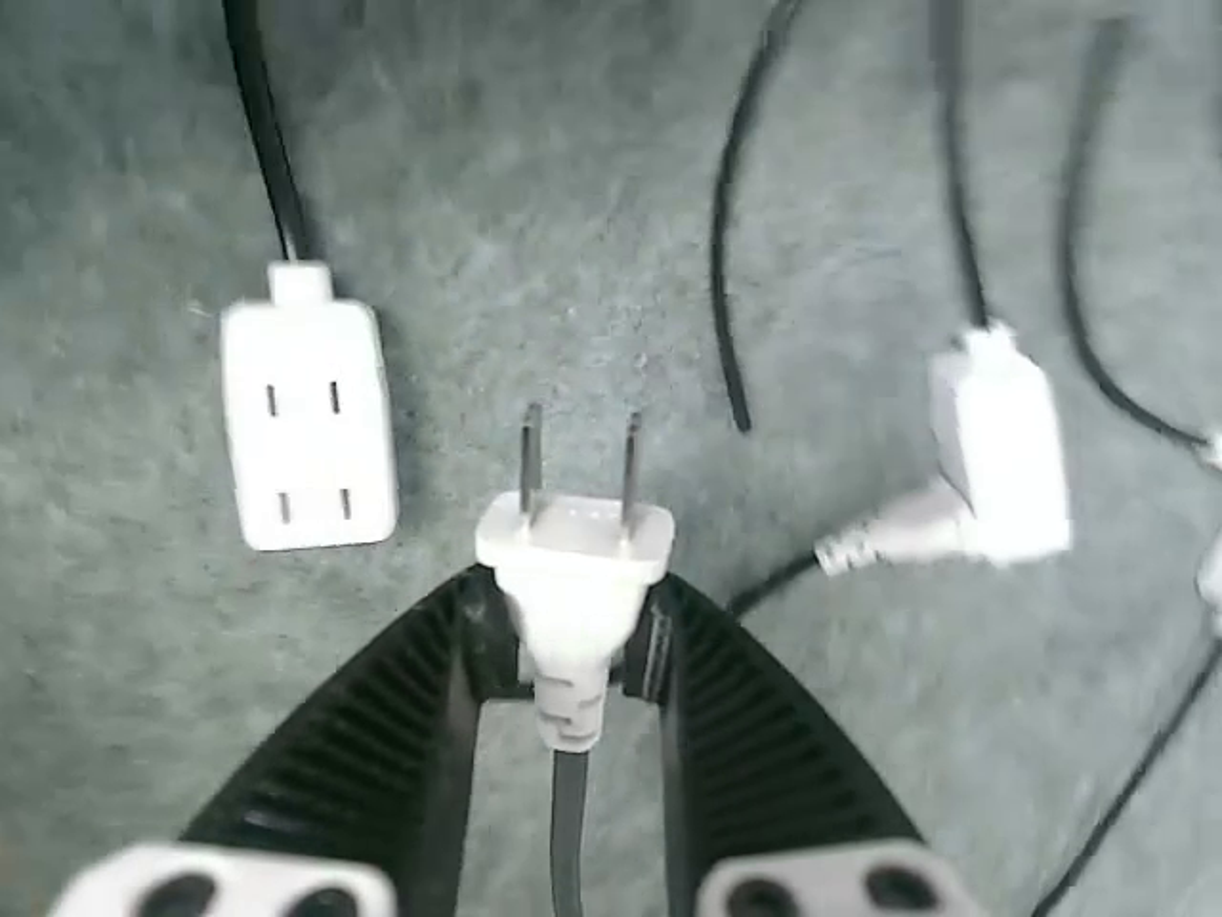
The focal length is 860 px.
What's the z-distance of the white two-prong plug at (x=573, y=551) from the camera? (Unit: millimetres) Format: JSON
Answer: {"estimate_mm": 126}
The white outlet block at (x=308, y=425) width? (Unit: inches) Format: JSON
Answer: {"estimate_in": 1.2}
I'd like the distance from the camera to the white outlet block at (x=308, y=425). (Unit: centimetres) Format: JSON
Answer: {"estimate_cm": 17.0}
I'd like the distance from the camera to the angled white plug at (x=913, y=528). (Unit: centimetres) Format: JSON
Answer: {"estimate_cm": 21.8}
